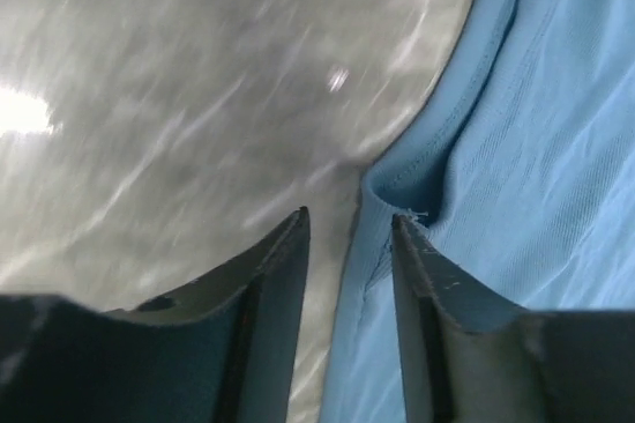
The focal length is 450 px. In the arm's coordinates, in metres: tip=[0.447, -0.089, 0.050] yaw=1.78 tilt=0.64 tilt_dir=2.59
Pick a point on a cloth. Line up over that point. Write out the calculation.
Cloth: pixel (568, 158)
Going straight down, the gripper lands at: (312, 178)
Offset right in the picture ≈ 0.145 m
Offset up in the picture ≈ -0.019 m (measured parallel to the ground, though from here the point appears above the landing spot)
Picture right, in the arm's axes = (cos(yaw), sin(yaw)) = (cos(1.78), sin(1.78)) = (-0.208, 0.978)
Picture up, in the arm's axes = (-sin(yaw), cos(yaw)) = (-0.978, -0.208)
Move = offset right × picture right + offset up × picture up = 0.145 × (-0.208, 0.978) + (-0.019) × (-0.978, -0.208) = (-0.012, 0.146) m
Target = tip + move = (0.447, -0.089) + (-0.012, 0.146) = (0.435, 0.057) m
Length of the move = √((-0.012)² + 0.146²) = 0.146 m
Lined up before the move (within 0.02 m)? 0.146 ≥ 0.02, so no
